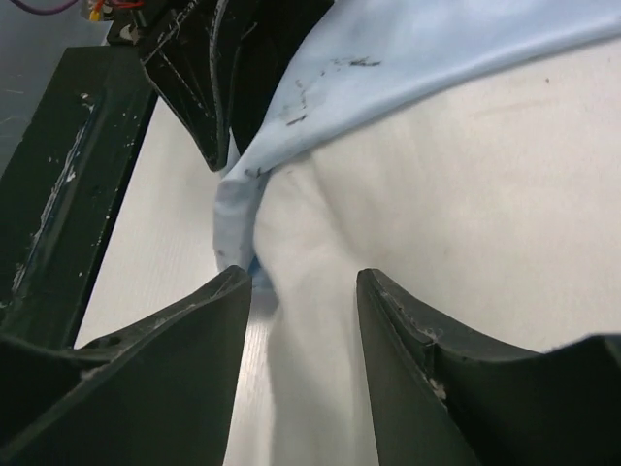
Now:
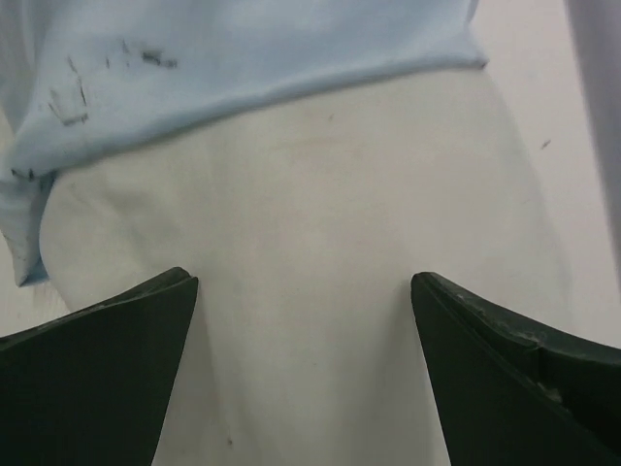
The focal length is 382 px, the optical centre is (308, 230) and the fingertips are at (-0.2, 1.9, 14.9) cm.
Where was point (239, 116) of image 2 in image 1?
[441, 93]
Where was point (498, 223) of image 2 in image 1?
out of view
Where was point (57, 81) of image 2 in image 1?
[288, 97]
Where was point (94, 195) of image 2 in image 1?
[305, 179]
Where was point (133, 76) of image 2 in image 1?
[342, 79]
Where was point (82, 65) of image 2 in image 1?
[305, 82]
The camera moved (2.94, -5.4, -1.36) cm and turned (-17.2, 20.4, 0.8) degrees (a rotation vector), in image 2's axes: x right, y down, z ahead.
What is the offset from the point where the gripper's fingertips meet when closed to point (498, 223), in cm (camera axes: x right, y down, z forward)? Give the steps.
In image 1: out of view, so can't triangulate
Depth ≈ 19.2 cm
Right of the camera = (x - centre x) · depth / focal length = (498 - 308) · 19.2 / 382 = 9.5 cm
Down from the camera = (y - centre y) · depth / focal length = (223 - 230) · 19.2 / 382 = -0.4 cm
From the fingertips = (right, down, depth) - fingertips = (9.5, -0.4, 19.2) - (-0.2, 1.9, 14.9) = (9.7, -2.3, 4.3) cm
Is that point where the fingertips would close? no
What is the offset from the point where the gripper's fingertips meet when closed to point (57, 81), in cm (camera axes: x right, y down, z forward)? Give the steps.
In image 1: (288, 97)
Lens distortion: small
Corrected for the turn = (288, 97) rotated by (17.2, -20.4, -0.8) degrees = (120, -74)
Shift in y = -74 - 81 = -155 px
Pixels from centre = -74 - 230 = -304 px
Depth = (focal length · move down - pixels from centre · move ahead) / shift = (382 · (-5.4) - (-304) · (-1.36)) / (-155) = (-2062.8 - 413.44) / (-155) = -2476.24 / (-155) = 16.0 cm
Right of the camera ≈ -10.7 cm
Down from the camera ≈ -6.3 cm
From the fingertips = (right, down, depth) - fingertips = (-10.7, -6.3, 16.0) - (-0.2, 1.9, 14.9) = (-10.5, -8.2, 1.1) cm
Is that point where the fingertips would close? no
